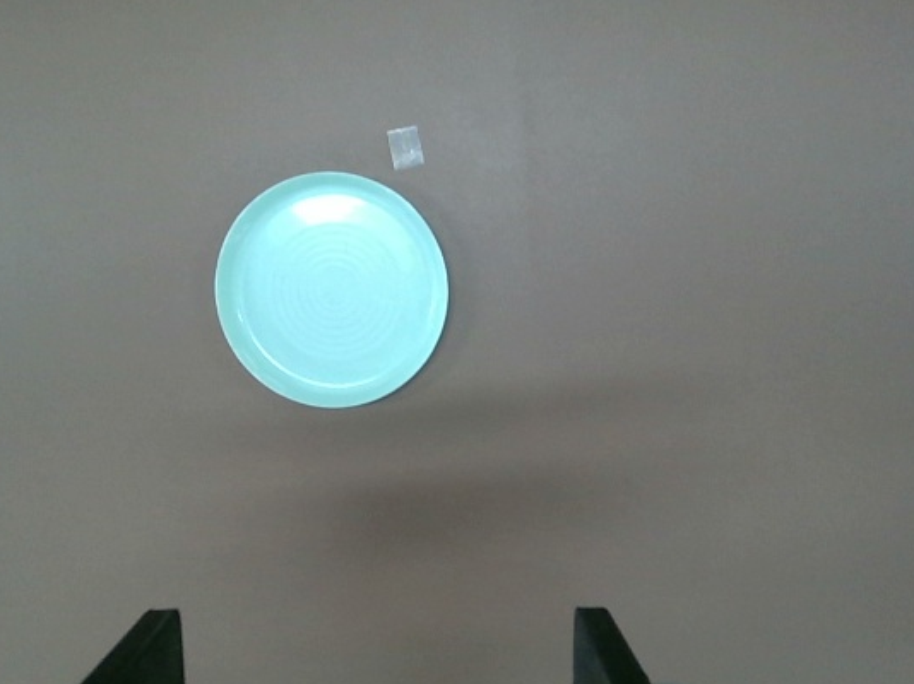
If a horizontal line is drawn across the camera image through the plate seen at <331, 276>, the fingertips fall below it.
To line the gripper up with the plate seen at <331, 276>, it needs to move 6.1 centimetres to the left.
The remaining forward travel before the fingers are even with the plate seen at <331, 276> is 36.9 centimetres.
